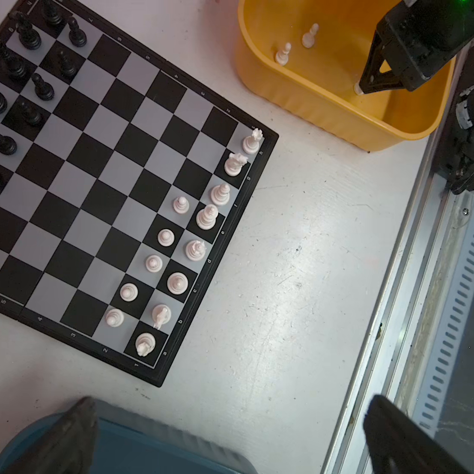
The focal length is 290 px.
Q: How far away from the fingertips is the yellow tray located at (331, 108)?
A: 30.5 centimeters
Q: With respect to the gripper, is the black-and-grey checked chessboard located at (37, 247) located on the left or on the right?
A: left
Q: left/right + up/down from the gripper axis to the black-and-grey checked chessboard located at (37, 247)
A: 17.3 centimeters left / 2.7 centimeters down
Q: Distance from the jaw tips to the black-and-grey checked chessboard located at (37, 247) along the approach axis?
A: 18.0 centimeters
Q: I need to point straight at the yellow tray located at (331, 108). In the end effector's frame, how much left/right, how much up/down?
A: 11.3 centimeters right / 7.9 centimeters up
